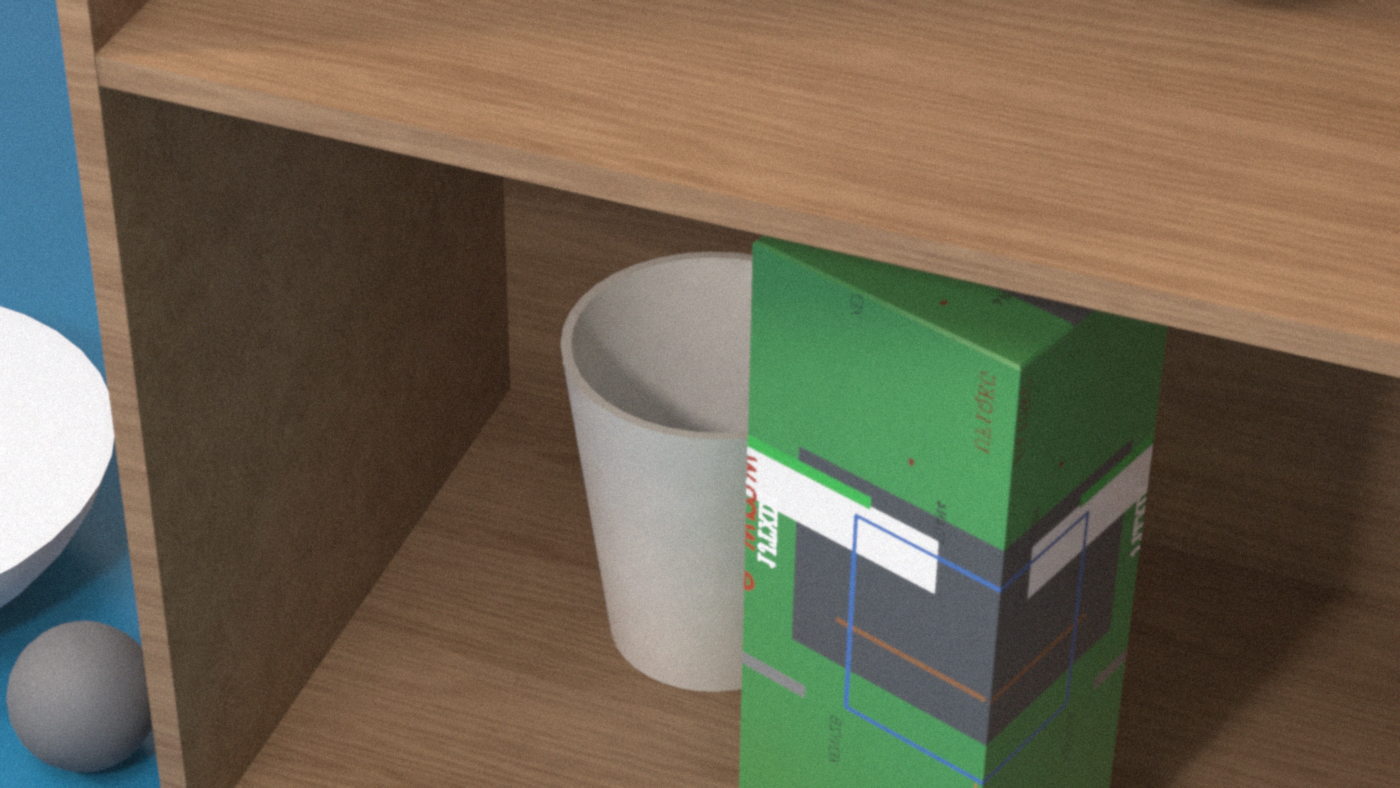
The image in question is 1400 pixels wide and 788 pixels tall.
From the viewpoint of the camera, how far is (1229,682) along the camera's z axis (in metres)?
0.96

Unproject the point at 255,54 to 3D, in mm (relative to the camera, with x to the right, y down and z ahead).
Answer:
(-103, -79, 739)

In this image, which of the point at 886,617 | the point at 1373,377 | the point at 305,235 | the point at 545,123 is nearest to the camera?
the point at 545,123

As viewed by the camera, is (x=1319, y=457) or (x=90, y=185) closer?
(x=90, y=185)

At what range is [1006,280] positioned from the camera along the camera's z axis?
0.68 metres

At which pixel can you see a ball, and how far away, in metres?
[80,697], 0.906 metres

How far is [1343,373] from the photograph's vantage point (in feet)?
3.09

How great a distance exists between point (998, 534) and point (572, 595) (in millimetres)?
254

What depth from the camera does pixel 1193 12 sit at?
2.487 feet

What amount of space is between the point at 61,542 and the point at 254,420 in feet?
0.37

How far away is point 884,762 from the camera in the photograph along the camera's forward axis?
2.724ft

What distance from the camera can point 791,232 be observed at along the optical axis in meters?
0.69

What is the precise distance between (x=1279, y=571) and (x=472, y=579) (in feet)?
0.83

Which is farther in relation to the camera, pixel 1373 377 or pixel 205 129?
pixel 1373 377

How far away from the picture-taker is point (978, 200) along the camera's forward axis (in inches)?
27.37

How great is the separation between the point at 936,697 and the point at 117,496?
341 millimetres

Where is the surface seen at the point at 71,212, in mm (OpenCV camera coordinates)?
(-229, -66, 1159)

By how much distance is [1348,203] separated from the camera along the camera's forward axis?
0.70 metres
